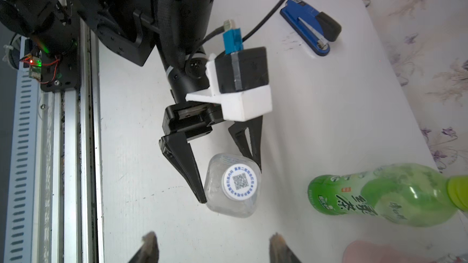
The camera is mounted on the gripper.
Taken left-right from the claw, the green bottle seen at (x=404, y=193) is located 21 centimeters to the right.
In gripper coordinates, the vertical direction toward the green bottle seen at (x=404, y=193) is down.
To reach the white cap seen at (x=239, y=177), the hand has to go right.
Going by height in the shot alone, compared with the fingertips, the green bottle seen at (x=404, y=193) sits higher.
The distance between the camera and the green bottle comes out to 20 centimeters.
